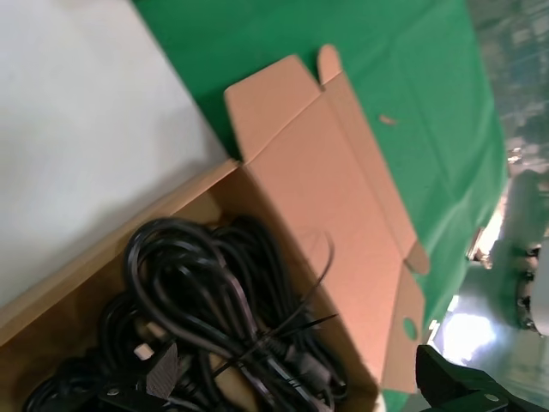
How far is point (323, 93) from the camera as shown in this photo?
1.147 feet

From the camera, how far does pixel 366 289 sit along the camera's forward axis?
1.065 feet

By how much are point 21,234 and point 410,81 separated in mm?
479

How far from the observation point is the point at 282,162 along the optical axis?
261 millimetres

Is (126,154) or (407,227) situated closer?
(126,154)

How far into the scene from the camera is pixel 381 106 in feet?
1.391

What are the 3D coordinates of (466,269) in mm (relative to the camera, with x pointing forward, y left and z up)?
(549, -313, -102)

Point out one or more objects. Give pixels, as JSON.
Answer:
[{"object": "tangled black power cables", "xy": [215, 310]}]

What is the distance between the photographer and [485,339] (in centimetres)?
253.3

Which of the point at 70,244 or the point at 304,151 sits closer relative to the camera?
the point at 70,244

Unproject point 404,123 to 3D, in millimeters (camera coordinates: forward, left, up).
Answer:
(455, -174, 116)

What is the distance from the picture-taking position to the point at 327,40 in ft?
1.201

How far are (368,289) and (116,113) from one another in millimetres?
265

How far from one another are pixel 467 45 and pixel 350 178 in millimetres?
447

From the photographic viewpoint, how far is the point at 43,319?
0.189m

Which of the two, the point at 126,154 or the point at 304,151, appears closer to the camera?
the point at 126,154

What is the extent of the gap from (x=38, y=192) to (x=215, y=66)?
16.2 cm

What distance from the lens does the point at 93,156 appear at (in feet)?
0.700
